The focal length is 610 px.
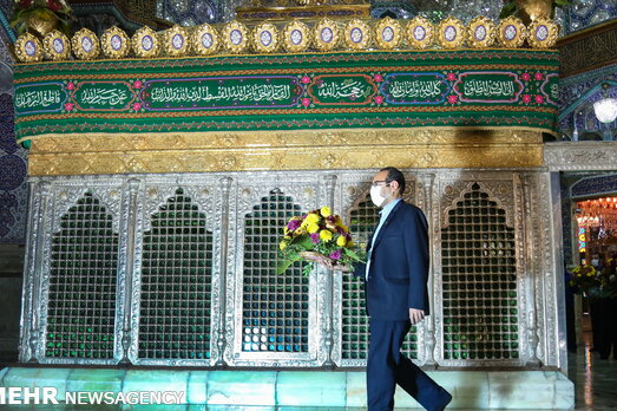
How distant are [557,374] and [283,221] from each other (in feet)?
7.78

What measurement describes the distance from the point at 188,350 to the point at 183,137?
1724mm

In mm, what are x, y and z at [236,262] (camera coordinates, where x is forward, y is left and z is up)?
(4906, 578, -461)

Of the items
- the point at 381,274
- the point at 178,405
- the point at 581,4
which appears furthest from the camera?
the point at 581,4

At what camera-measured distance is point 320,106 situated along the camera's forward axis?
15.9 feet

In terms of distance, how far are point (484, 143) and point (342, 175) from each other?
115 cm

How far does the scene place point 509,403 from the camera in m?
4.34

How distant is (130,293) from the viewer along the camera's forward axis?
4.98 metres

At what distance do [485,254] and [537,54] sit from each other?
5.32 feet

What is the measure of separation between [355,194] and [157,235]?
1.67 m

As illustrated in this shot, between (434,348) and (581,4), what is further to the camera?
(581,4)

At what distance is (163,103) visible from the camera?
16.4 ft

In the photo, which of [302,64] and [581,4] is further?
[581,4]

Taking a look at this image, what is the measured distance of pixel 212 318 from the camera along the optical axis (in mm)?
4847

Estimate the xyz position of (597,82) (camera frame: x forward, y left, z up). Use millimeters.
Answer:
(11271, -5445, 2323)

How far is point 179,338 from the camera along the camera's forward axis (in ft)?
16.1

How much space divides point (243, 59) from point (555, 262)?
2.93 metres

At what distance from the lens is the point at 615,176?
11.7m

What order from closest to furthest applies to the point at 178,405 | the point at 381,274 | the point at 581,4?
the point at 381,274, the point at 178,405, the point at 581,4

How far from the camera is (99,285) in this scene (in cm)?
505

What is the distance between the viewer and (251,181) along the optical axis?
4.98 meters

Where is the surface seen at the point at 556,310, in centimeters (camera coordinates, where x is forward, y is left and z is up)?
(454, -188, -79)
